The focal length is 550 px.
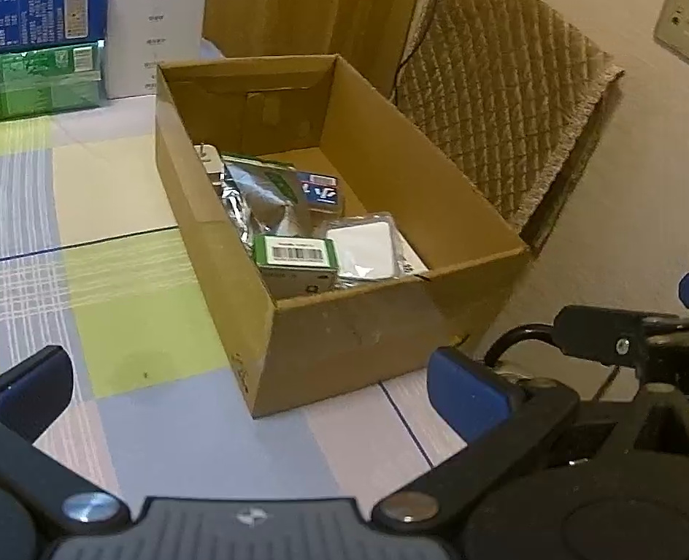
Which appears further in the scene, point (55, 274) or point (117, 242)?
point (117, 242)

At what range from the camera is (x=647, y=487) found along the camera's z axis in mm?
65

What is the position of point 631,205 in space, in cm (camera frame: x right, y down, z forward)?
(47.8, -10.6, 80.4)

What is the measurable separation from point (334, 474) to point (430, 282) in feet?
0.502

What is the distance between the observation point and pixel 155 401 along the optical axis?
381 millimetres

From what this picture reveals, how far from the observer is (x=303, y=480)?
370 mm

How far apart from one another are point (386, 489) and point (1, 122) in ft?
1.944

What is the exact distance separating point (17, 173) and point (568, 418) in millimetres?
586

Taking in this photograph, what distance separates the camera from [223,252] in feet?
1.244

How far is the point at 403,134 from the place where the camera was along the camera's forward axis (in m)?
0.548

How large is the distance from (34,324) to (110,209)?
159mm

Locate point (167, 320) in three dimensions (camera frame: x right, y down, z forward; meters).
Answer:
(-0.145, 0.036, 0.436)

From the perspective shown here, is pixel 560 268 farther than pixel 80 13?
Yes

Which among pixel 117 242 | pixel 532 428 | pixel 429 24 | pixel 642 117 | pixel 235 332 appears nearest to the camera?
pixel 532 428

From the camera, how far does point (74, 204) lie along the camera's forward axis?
1.637ft

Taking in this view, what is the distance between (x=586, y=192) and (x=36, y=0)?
2.850 feet

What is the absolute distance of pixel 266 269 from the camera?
1.278 feet

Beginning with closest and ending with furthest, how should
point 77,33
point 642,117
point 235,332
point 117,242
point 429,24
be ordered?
point 235,332
point 117,242
point 77,33
point 642,117
point 429,24

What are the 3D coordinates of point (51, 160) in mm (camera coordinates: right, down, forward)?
(-323, -128, 531)

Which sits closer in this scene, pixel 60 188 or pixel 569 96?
pixel 60 188

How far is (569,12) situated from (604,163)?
0.830 ft

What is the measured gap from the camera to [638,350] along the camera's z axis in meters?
0.187

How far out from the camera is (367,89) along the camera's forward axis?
22.54 inches
